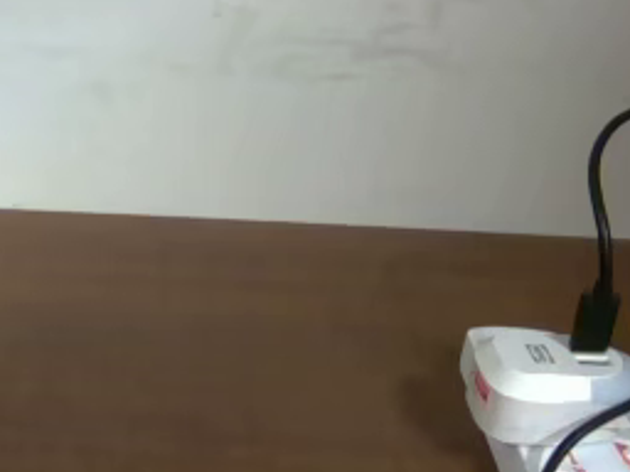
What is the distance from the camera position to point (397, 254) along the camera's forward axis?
604 millimetres

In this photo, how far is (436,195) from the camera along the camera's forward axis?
2.123 ft

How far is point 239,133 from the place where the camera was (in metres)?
0.610

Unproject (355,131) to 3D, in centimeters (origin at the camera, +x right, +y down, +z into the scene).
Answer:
(2.7, -7.7, 61.9)

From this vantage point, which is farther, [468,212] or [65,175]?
[468,212]

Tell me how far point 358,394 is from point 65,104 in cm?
31.6

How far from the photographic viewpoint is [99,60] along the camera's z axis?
1.886 ft

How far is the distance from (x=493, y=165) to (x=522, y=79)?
0.212ft

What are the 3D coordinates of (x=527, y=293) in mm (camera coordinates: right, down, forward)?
(136, 40, 566)

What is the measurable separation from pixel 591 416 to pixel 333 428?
114mm

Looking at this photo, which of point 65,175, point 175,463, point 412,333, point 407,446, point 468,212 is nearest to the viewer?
point 175,463

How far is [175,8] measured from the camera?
0.567m

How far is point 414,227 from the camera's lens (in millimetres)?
656

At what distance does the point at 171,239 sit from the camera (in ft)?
1.928

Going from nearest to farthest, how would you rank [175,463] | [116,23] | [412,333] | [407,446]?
[175,463]
[407,446]
[412,333]
[116,23]

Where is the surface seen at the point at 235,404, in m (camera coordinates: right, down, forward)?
(-0.042, 0.088, 0.412)

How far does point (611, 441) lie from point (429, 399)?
0.092 metres

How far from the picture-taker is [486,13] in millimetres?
596

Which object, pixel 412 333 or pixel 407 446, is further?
pixel 412 333

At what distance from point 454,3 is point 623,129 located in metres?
0.160

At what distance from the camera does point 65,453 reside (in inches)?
14.07

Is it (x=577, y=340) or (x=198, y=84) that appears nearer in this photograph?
(x=577, y=340)

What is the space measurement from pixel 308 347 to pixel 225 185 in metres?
0.196
